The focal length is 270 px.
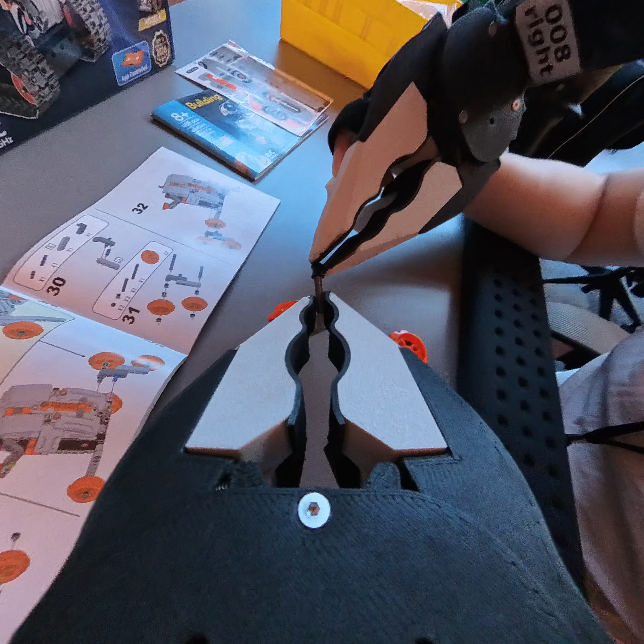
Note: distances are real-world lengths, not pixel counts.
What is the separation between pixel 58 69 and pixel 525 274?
48.5cm

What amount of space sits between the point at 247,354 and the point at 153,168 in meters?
0.25

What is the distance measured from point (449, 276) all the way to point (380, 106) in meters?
0.21

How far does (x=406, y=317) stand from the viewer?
261mm

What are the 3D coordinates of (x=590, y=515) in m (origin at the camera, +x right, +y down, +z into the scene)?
(0.234, 0.169, 0.235)

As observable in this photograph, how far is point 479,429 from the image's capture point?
0.224 ft

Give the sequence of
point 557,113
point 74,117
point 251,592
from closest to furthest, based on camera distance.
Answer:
point 251,592 < point 74,117 < point 557,113

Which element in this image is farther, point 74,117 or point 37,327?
point 74,117

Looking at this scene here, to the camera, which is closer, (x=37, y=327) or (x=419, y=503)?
(x=419, y=503)

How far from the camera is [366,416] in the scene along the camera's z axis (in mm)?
72

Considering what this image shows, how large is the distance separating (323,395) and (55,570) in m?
0.16

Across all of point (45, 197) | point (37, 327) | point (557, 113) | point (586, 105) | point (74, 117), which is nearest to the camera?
point (37, 327)

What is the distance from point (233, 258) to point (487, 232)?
29.8 cm

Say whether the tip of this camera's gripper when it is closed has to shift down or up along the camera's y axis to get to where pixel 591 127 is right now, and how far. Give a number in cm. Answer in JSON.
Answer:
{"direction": "up", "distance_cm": 62.4}

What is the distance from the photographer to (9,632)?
117 mm

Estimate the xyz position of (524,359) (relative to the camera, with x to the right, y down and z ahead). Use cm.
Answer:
(18.8, 3.4, 25.1)

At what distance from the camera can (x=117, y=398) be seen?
0.504ft

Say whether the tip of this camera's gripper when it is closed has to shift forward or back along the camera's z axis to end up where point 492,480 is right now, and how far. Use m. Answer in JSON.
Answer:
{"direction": "back", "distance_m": 0.095}

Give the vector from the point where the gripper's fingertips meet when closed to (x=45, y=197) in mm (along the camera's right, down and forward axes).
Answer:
(-213, -82, 57)

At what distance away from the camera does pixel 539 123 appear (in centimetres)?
84.8

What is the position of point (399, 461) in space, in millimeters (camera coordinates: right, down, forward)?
(18, 32, 63)

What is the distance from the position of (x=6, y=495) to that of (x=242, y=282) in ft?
0.57

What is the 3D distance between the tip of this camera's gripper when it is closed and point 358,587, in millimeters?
124

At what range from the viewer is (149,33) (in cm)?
28.0

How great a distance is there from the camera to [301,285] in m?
0.24

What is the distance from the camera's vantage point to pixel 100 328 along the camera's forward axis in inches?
6.95
